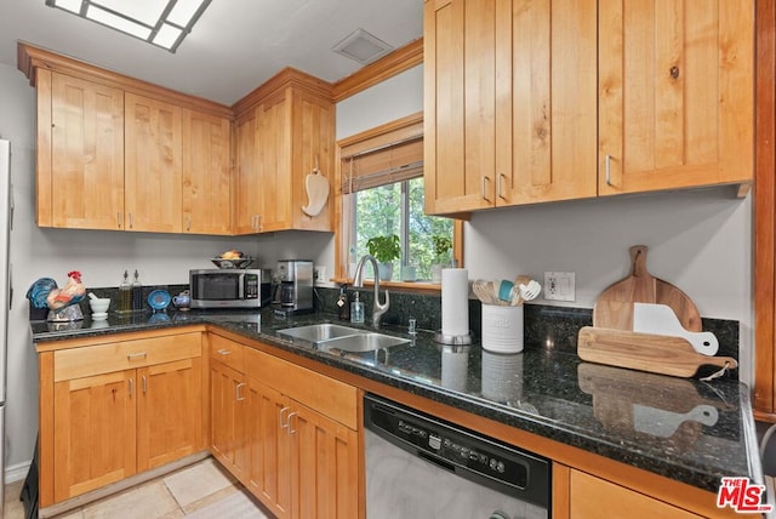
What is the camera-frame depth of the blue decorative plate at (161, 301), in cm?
265.2
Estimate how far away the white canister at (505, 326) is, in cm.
145.9
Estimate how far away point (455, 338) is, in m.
1.60
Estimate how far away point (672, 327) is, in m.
1.24
